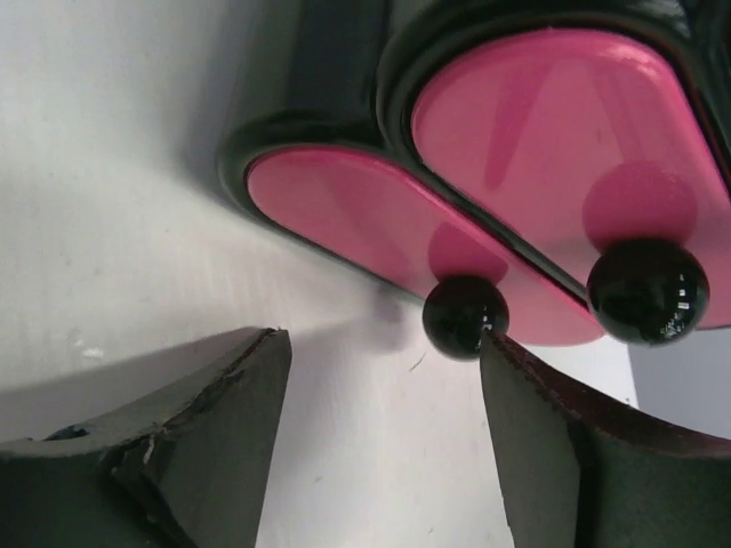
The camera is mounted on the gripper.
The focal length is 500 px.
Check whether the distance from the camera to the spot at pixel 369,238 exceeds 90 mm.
Yes.
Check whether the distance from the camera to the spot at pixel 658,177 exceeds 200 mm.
No.
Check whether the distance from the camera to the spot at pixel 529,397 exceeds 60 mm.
Yes.
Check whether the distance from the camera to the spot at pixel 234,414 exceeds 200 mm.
No.
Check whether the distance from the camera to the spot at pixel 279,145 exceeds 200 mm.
No.
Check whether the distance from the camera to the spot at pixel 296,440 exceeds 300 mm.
No.
